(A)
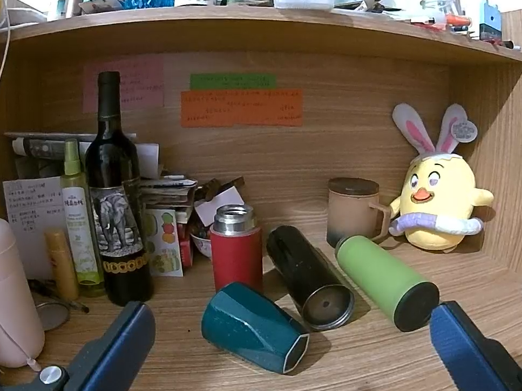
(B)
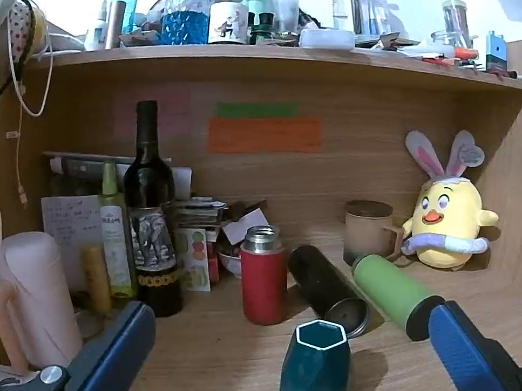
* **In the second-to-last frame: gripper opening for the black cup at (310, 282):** 61 mm
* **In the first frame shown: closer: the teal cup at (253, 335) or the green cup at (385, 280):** the teal cup
